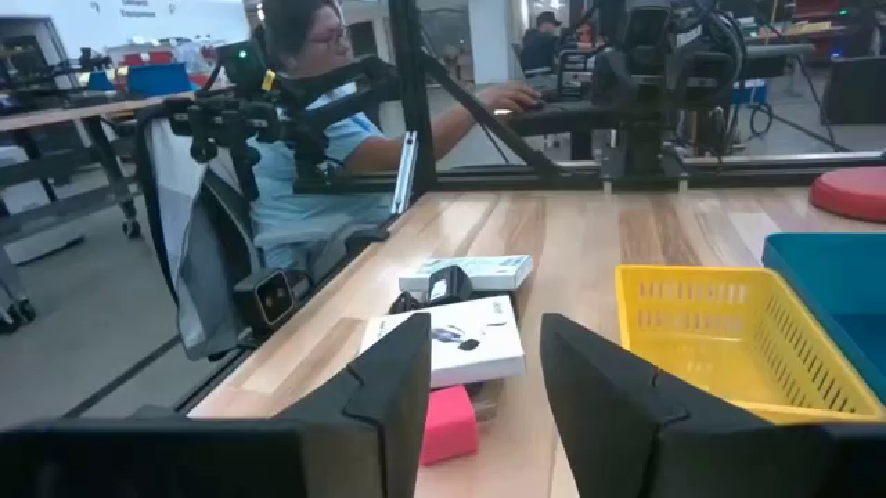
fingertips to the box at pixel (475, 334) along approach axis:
7.4 in
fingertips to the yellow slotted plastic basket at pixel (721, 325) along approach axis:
8.6 in
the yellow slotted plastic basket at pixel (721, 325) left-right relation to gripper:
right
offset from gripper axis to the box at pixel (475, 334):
right: 0.4 in, then down: 4.4 in
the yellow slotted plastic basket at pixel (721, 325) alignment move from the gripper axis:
right: 8.2 in, then down: 4.8 in
